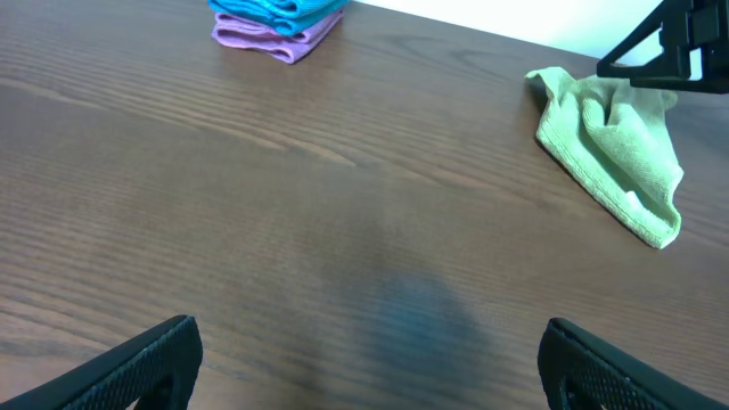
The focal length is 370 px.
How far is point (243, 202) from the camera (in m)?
0.276
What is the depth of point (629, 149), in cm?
33.1
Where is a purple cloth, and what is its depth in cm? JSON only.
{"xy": [239, 33], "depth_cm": 40.7}
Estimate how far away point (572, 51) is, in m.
0.568
